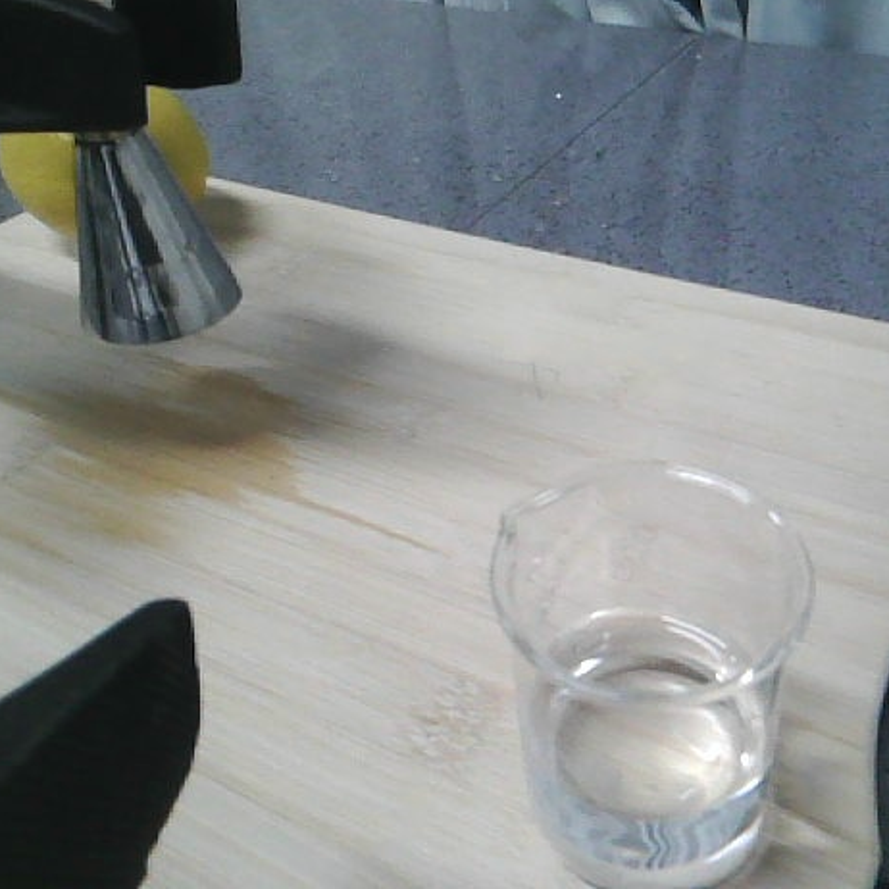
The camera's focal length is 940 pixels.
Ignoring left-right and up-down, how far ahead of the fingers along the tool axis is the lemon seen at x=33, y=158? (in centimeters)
23 cm

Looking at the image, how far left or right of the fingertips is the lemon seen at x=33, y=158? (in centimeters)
left by 18 cm

